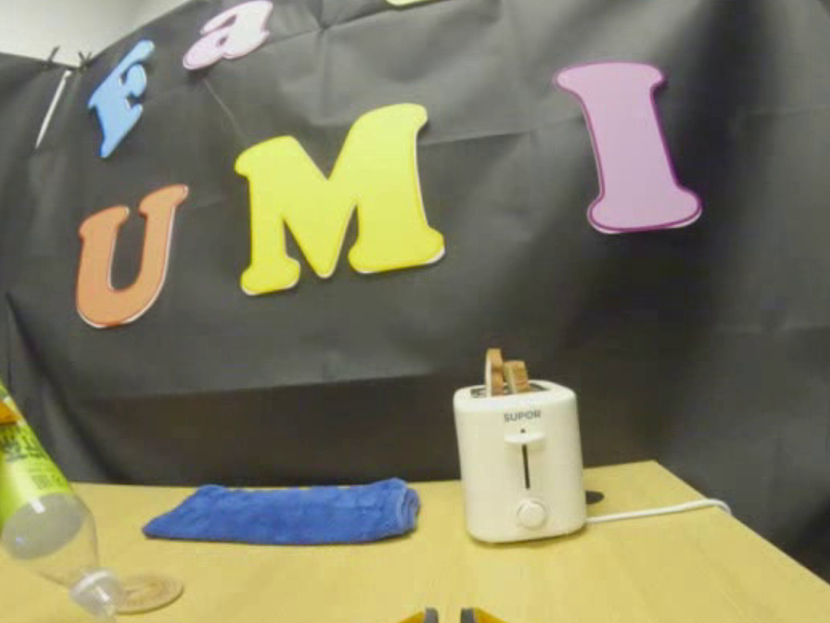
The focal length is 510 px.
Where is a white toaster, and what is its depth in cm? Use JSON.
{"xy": [520, 427], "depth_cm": 48.7}
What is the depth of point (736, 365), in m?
0.638
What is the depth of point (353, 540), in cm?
53.4
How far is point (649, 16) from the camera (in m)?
0.578
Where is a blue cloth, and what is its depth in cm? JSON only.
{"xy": [299, 516], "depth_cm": 59.7}
